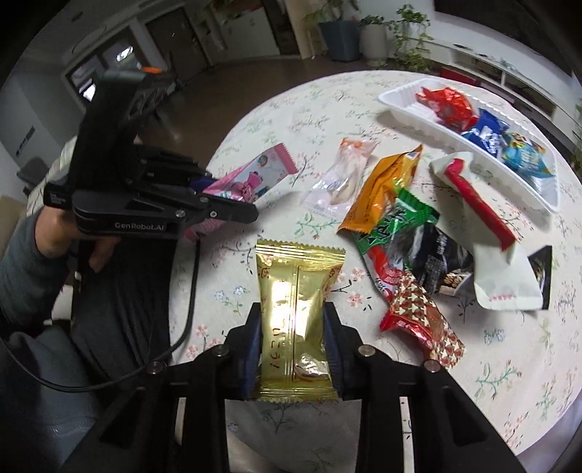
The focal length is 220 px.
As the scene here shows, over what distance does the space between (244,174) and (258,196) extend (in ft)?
0.074

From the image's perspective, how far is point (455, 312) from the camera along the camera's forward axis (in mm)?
121

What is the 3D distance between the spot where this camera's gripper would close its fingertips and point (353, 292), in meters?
0.045

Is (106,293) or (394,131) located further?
(394,131)

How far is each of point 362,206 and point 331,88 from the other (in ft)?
1.022

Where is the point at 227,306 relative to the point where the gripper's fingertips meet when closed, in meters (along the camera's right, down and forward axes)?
(-0.048, 0.004, 0.029)

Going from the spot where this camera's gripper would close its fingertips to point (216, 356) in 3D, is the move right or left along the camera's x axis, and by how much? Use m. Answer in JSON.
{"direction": "left", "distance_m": 0.027}

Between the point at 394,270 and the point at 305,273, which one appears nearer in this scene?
the point at 305,273

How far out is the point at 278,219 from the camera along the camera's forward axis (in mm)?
192

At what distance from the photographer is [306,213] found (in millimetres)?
188

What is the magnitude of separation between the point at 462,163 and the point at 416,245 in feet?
0.308

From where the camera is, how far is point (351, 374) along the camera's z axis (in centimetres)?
6.7

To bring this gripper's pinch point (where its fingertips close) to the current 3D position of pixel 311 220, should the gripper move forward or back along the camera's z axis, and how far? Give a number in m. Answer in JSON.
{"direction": "forward", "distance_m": 0.054}

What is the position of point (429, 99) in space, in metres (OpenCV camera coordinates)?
(0.176, -0.195, 0.194)

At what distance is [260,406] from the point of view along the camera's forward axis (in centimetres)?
11.4

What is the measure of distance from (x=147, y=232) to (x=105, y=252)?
0.095 meters

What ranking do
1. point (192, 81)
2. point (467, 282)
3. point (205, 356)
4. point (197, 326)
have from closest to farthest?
point (205, 356) → point (467, 282) → point (197, 326) → point (192, 81)

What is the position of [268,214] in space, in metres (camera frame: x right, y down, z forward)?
(-0.021, -0.033, 0.197)

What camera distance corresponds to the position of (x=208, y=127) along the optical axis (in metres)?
1.603

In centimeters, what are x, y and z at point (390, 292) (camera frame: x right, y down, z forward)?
(6.3, 2.6, 13.2)

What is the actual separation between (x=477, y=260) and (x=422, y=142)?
0.566 ft

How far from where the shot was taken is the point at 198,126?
1711mm

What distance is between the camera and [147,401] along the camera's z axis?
0.146 ft

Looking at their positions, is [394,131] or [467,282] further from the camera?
[394,131]

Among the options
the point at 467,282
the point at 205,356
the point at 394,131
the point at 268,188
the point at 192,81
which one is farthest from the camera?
the point at 192,81

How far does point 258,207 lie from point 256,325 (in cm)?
13.7

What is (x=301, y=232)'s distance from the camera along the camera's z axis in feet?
0.588
